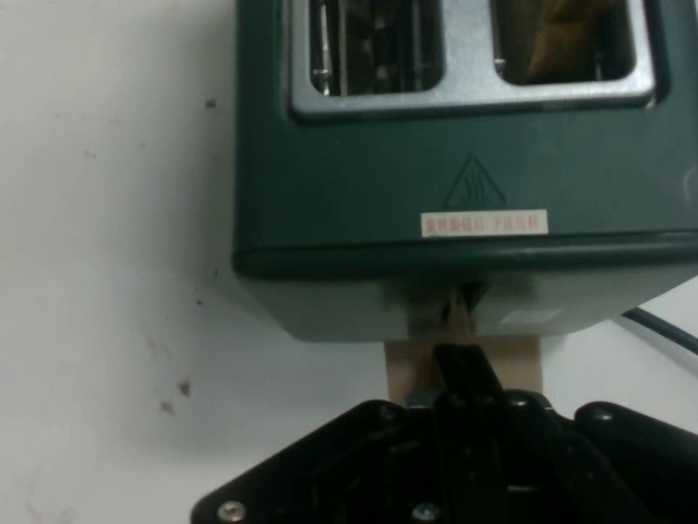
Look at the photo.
- Estimate the distance from the camera to the spot at (286, 352).
- 32.2 cm
- Is it the case that the spot at (588, 22) is closer to the camera than the spot at (203, 274)? (yes/no)
- yes
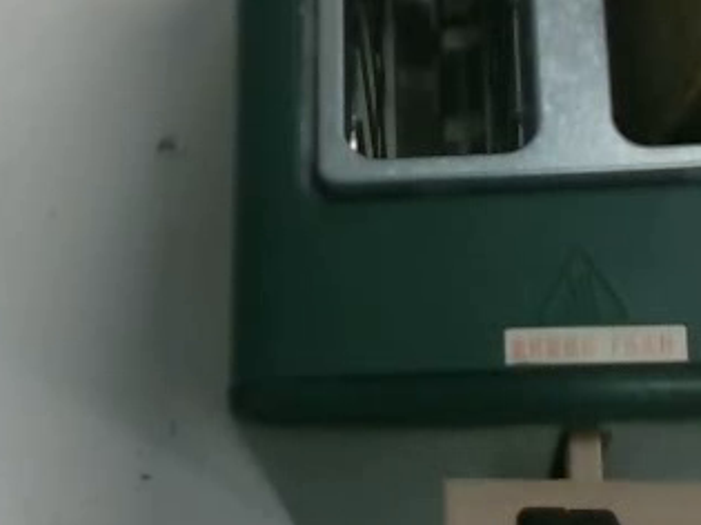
- Estimate the distance from the camera to the spot at (261, 239).
- 24.5 cm
- Is it the case that the spot at (170, 152) is closer to the camera than the spot at (608, 256)? (yes/no)
- no
